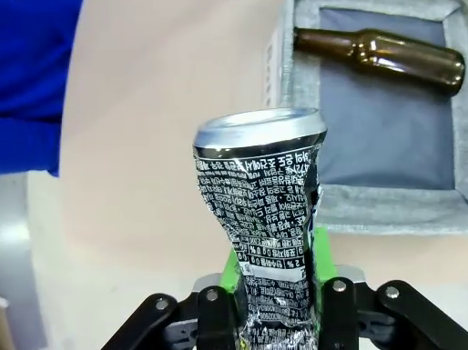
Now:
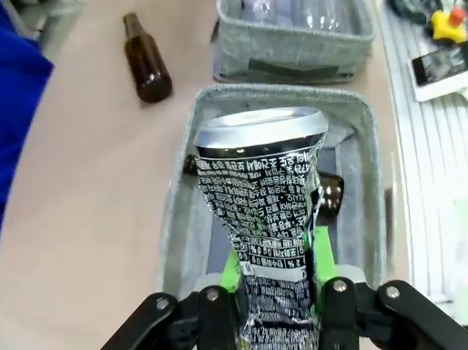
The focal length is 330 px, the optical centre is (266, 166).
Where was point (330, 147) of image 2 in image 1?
[436, 21]
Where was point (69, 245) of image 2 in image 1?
[149, 147]
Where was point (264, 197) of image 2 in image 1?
moved
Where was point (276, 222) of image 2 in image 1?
moved
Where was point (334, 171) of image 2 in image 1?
[444, 45]
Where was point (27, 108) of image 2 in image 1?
[72, 6]
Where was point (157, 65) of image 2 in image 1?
out of view
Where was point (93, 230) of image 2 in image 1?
[176, 125]
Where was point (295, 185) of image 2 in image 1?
moved
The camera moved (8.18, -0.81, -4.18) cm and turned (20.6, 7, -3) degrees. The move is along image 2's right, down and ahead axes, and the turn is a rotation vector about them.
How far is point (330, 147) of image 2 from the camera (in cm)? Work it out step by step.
Match in image 1: (436, 21)
Lens distortion: too large to triangulate
Depth ≈ 44.1 cm
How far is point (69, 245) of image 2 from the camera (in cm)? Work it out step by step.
Match in image 1: (149, 147)
Lens distortion: too large to triangulate
Depth ≈ 39.0 cm
